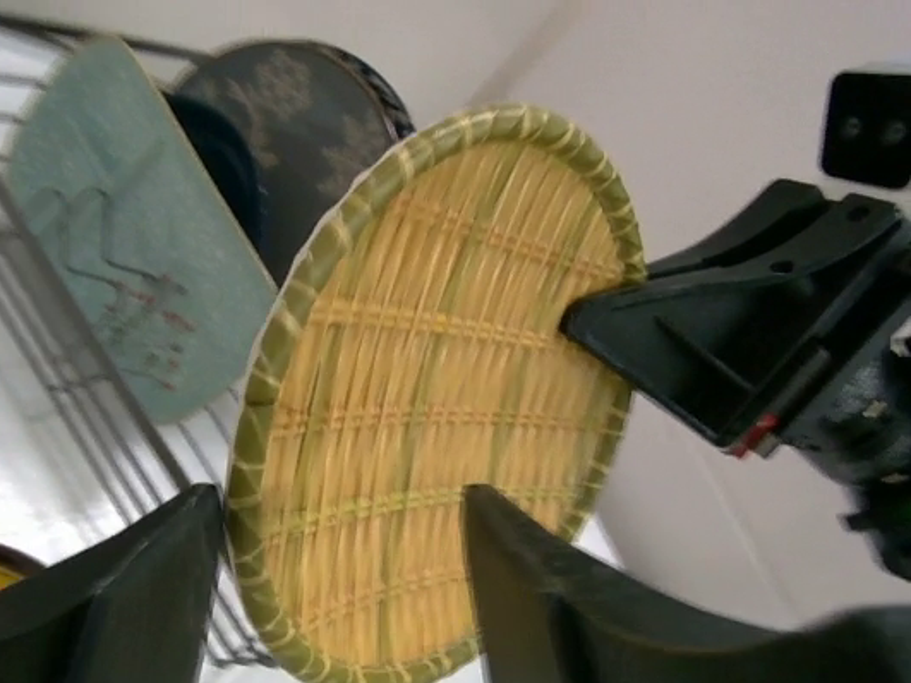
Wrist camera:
[request] If this image were projected onto a see-through screen, is the rack @ (62, 356) on the right or left for viewers behind the screen?
[reply] right
[request] Suppose the image were accidentally flipped left-to-right. On which side of centre would the pale mint plate @ (119, 201) then be, right or left?
[reply] right
